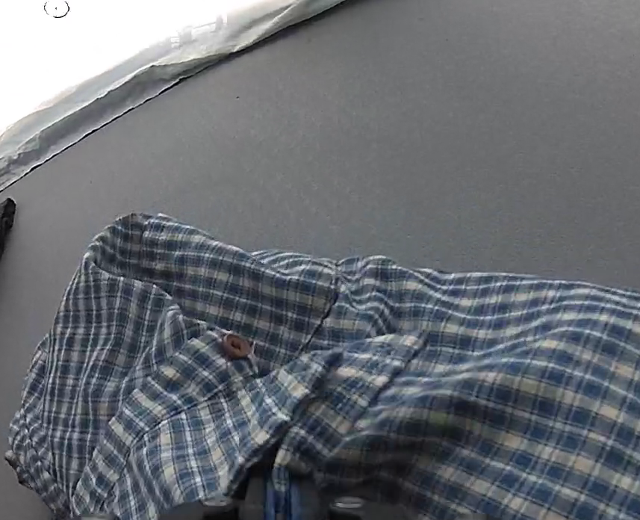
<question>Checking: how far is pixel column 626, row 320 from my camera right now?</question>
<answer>It's roughly 6.1 in from the lens.</answer>
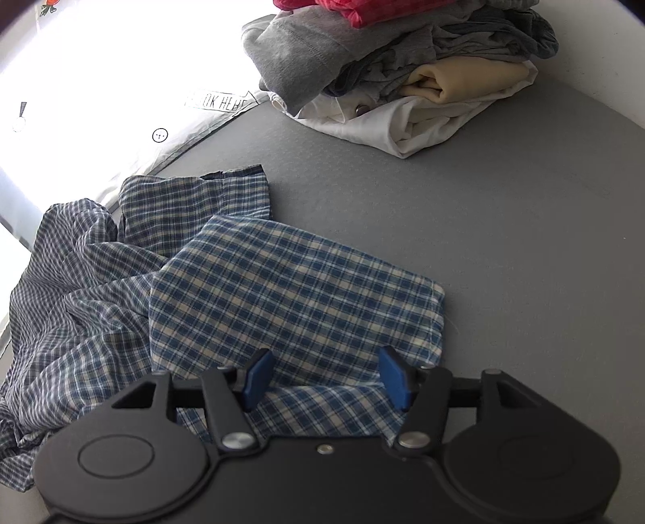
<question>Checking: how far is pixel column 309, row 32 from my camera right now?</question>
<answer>It's roughly 7.5 in from the lens.</answer>
